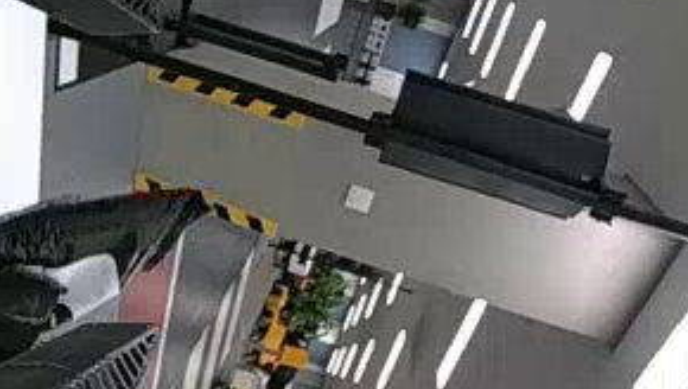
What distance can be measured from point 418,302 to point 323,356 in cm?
333.2

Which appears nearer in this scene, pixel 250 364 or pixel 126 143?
pixel 126 143

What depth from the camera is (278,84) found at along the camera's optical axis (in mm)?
2467

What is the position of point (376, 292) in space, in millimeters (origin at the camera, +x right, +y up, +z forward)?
(577, -1776, 9348)

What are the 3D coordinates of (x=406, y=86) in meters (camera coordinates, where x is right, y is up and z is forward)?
(0.200, 0.345, 1.626)

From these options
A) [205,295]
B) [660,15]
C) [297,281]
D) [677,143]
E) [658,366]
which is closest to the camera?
[658,366]

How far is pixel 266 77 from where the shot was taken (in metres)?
2.497

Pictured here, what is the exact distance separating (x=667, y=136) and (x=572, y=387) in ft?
4.888

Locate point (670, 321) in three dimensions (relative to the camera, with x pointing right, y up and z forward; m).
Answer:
(1.453, -0.566, 2.280)

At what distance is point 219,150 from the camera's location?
2.487 meters

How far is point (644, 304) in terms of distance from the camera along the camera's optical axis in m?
2.457

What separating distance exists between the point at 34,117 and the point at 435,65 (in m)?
11.214

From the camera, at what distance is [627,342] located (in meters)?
2.537

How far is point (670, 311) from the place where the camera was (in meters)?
2.297

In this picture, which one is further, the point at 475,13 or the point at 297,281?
the point at 475,13

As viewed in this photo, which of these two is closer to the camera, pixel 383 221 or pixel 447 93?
pixel 447 93

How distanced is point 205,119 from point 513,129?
1.455 m

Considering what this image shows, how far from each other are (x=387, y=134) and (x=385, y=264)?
114.7cm

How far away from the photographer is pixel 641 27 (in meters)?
3.428

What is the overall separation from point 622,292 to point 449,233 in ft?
2.871

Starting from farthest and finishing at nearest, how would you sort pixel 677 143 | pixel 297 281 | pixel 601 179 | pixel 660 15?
1. pixel 297 281
2. pixel 660 15
3. pixel 677 143
4. pixel 601 179

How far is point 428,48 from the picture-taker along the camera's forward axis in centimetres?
1105.3

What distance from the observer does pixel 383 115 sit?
1.618 m
